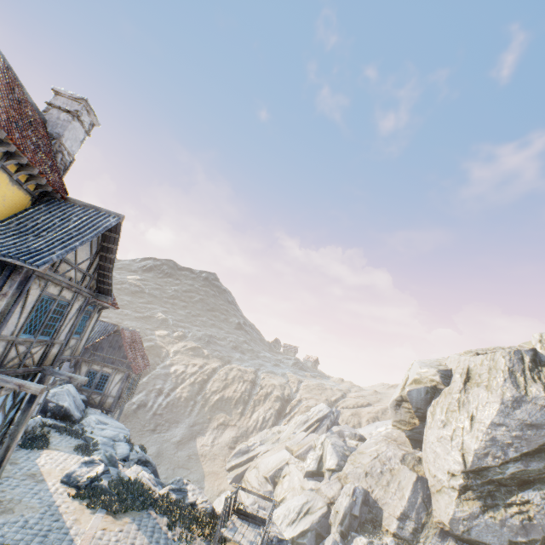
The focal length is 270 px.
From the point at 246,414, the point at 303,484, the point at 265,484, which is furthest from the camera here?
the point at 246,414

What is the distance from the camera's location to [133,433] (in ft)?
124

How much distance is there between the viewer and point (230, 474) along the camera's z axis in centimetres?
3494

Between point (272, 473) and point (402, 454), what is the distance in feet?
49.6

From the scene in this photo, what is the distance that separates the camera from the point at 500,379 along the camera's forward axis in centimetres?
2167

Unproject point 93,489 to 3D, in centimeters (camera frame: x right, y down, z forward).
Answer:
(-677, 818, 1029)

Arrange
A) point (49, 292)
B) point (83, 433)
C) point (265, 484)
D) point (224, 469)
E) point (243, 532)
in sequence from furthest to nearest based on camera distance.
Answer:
point (224, 469)
point (265, 484)
point (83, 433)
point (243, 532)
point (49, 292)

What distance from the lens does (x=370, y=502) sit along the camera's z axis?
80.9 feet

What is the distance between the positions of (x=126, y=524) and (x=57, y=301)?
8031 mm

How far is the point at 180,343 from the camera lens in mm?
70375

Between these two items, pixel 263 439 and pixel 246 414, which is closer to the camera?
pixel 263 439

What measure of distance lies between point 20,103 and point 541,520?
3381 cm

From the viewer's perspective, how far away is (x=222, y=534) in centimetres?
883

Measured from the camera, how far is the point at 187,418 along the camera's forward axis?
44250 millimetres

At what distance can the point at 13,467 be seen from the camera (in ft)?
35.2

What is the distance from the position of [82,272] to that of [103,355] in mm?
14183

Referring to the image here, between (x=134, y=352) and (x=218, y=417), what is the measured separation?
1137 inches

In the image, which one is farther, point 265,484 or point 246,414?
point 246,414

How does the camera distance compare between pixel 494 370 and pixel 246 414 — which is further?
pixel 246 414

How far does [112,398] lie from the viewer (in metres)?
20.8

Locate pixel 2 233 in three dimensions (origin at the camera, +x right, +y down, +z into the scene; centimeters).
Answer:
(-782, -112, 791)

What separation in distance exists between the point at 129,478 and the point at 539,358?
98.4 ft

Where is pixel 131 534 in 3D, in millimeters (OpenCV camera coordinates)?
(-4671, 8678, 9031)
